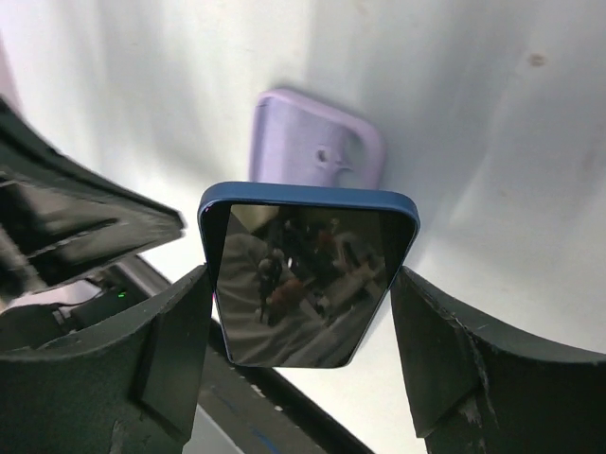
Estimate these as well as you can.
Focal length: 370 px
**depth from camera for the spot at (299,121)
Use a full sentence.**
Looking through the camera, the spot at (299,121) is about 19.4 centimetres away.

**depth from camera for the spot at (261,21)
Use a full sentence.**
Looking through the camera, the spot at (261,21) is about 18.8 centimetres away.

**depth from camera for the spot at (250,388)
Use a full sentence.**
Looking through the camera, the spot at (250,388) is about 33.3 centimetres away.

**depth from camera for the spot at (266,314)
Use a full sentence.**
Looking through the camera, the spot at (266,314) is about 15.7 centimetres away.

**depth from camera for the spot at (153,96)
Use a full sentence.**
Looking through the camera, the spot at (153,96) is about 27.8 centimetres away.

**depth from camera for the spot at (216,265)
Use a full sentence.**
Looking through the camera, the spot at (216,265) is about 13.6 centimetres away.

